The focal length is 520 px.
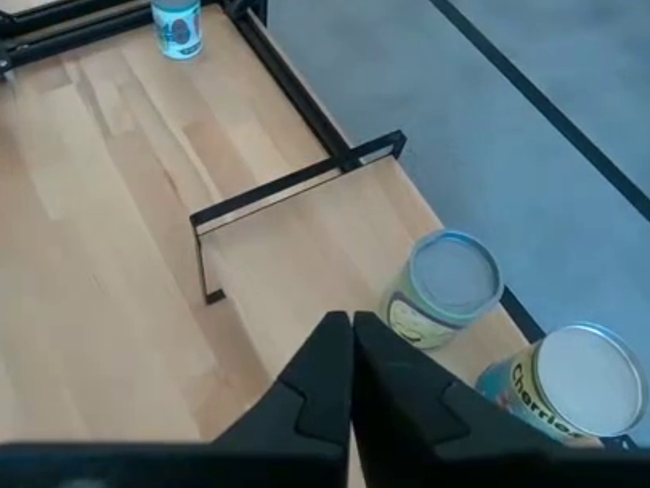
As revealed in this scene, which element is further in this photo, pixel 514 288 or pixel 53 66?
pixel 514 288

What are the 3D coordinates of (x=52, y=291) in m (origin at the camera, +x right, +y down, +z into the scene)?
(-0.292, 0.051, 0.535)

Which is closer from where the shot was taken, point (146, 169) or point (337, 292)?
point (337, 292)

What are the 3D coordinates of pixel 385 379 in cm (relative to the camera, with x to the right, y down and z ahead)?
(0.9, 1.9, 7.4)

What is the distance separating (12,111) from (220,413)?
466 millimetres

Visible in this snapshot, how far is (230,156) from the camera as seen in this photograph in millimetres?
645

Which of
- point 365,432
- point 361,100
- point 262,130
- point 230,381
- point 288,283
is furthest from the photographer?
point 361,100

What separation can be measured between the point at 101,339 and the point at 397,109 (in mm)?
1531

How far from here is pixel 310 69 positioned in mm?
1888

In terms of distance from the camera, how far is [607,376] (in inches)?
12.53

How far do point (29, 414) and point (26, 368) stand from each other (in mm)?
47

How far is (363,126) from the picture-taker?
1.800 metres

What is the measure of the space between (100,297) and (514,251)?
4.531ft

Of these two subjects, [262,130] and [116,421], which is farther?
[262,130]

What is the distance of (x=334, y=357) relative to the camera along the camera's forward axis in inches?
3.17

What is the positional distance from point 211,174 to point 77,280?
198 millimetres

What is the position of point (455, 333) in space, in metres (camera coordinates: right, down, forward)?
(0.089, 0.062, 0.365)

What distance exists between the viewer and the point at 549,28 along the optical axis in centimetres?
216.7

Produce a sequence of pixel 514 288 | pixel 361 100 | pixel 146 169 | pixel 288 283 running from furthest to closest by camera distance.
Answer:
pixel 361 100 > pixel 514 288 > pixel 146 169 > pixel 288 283

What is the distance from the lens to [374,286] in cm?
42.7

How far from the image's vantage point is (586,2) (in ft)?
7.444

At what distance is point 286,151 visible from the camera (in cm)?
65.9

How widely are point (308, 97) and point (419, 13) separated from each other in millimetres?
1649
